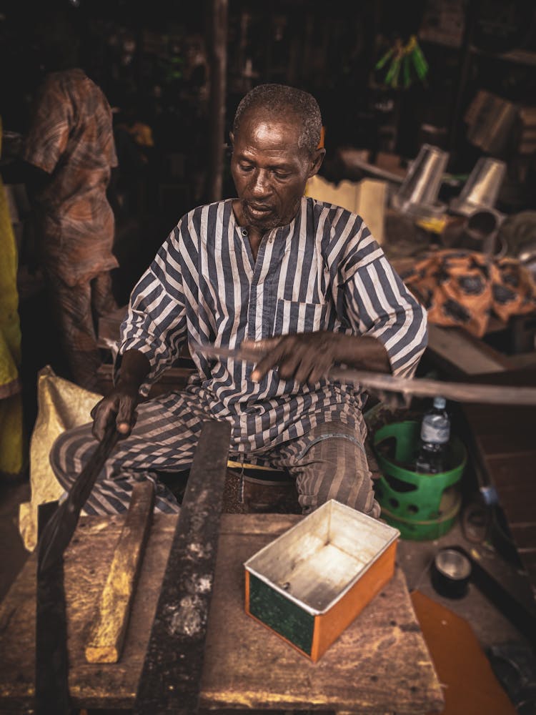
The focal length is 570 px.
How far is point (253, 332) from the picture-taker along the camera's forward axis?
189 cm

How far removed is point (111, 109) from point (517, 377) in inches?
115

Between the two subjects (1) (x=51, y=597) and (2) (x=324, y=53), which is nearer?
(1) (x=51, y=597)

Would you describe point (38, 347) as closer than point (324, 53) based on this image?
Yes

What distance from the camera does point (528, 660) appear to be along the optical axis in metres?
2.72

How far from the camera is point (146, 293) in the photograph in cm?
196

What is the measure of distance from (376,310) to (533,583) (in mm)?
1792

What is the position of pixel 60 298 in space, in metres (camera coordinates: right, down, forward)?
(-1.27, -0.36, 3.50)

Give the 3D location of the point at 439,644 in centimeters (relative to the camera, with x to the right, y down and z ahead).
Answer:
(86, 144, 287)

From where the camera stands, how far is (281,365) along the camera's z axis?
4.77 ft

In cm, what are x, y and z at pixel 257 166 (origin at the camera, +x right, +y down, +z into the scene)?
(-3, -53, 159)

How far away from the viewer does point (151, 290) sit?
1961 mm

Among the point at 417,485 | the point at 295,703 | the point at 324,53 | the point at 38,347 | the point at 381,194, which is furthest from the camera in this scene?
the point at 324,53

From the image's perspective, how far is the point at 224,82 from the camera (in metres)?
3.20

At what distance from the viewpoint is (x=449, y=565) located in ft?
10.5

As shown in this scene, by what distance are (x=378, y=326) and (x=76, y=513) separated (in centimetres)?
101

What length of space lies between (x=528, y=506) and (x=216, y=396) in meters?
1.90

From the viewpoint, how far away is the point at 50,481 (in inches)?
115

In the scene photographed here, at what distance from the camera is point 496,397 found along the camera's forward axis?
100 centimetres

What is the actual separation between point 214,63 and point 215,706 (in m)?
3.08

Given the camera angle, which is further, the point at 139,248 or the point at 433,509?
the point at 139,248

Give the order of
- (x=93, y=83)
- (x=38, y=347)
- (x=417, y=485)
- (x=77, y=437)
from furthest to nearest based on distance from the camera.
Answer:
(x=38, y=347) > (x=417, y=485) > (x=93, y=83) > (x=77, y=437)

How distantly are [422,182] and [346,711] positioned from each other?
4128 mm
